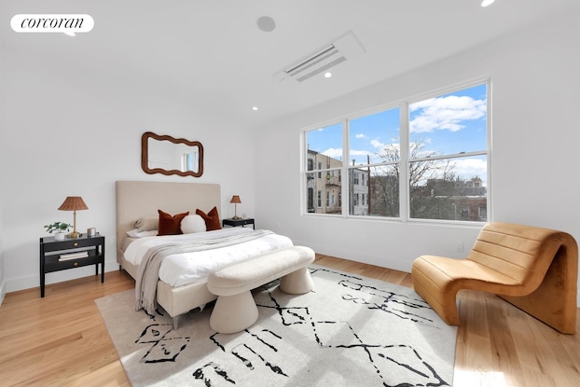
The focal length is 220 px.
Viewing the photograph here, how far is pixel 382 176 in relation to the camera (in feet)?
11.7

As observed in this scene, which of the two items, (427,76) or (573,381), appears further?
(427,76)

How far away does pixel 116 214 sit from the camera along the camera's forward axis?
130 inches

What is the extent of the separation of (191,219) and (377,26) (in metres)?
3.35

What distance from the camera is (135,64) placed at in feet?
9.67

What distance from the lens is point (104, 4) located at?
2.01 m

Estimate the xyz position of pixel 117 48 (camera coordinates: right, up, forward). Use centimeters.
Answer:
(-201, 169, 261)

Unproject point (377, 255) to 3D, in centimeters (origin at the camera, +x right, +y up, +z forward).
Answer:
(136, -96, 345)

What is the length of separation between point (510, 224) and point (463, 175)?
0.84 metres

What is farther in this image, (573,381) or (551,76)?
(551,76)

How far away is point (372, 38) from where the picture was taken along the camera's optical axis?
8.08ft

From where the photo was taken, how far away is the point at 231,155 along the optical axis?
485cm

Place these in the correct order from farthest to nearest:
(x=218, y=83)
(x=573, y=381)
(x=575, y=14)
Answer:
(x=218, y=83) > (x=575, y=14) > (x=573, y=381)

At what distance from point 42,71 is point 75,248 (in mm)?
2263

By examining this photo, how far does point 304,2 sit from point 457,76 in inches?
83.8

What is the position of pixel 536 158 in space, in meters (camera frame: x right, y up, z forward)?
(2.59, 0.37, 2.33)

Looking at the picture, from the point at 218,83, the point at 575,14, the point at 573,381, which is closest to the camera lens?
the point at 573,381

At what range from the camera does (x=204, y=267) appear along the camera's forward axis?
78.3 inches

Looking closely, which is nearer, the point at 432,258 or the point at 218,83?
the point at 432,258

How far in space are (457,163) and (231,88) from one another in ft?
11.3

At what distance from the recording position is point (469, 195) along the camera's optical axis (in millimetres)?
2824

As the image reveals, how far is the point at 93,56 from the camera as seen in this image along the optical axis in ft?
9.06

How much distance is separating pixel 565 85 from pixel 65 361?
485 centimetres
